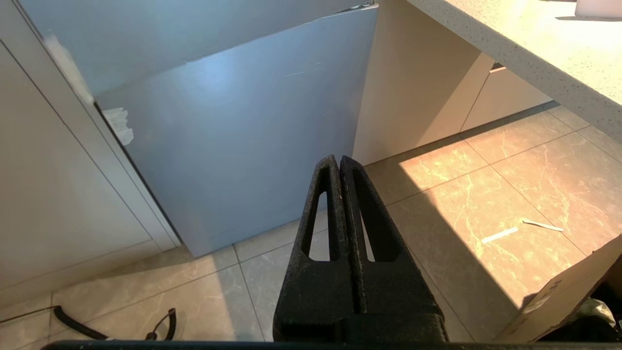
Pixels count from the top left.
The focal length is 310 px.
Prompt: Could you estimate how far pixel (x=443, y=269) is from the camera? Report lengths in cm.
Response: About 115.8 cm

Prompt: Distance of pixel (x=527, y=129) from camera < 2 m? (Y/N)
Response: Y

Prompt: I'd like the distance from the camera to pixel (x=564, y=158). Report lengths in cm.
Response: About 149.7 cm

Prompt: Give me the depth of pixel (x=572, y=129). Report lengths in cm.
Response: About 161.4 cm

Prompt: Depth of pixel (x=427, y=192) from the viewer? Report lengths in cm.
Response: About 135.9 cm

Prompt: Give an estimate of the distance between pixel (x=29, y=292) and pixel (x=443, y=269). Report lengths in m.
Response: About 1.434 m

